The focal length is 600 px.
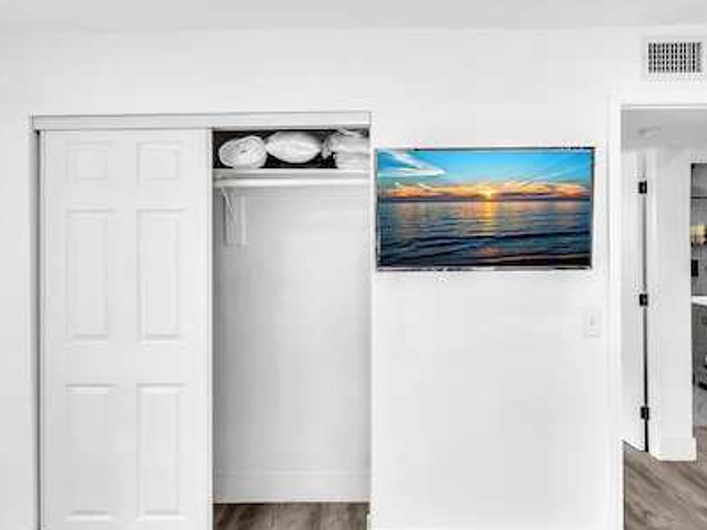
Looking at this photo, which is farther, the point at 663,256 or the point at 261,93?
the point at 663,256

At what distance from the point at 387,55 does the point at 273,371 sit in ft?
6.09

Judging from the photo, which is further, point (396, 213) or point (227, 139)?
point (227, 139)

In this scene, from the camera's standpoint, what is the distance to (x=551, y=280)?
2749 millimetres

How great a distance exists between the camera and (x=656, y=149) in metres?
3.95

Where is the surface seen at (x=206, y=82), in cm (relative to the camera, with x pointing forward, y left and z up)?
(272, 68, 84)

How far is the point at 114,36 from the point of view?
271 cm

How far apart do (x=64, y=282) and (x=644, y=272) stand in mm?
3554

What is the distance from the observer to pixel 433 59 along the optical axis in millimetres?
2697

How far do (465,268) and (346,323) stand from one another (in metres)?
1.00

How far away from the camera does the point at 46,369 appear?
2.83 m

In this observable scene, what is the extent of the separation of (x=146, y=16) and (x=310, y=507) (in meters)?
2.68

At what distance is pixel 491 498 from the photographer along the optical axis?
110 inches

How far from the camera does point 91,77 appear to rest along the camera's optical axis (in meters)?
2.72

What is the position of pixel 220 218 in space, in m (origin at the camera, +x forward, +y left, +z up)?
(3.39, 0.75, 0.27)

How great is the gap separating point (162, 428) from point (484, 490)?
4.94 ft

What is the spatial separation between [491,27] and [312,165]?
110 cm

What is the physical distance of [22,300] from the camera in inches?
109

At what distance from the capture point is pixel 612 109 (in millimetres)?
2701

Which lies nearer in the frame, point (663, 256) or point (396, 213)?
point (396, 213)

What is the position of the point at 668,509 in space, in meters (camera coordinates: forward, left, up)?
(3.37, -1.72, -1.33)
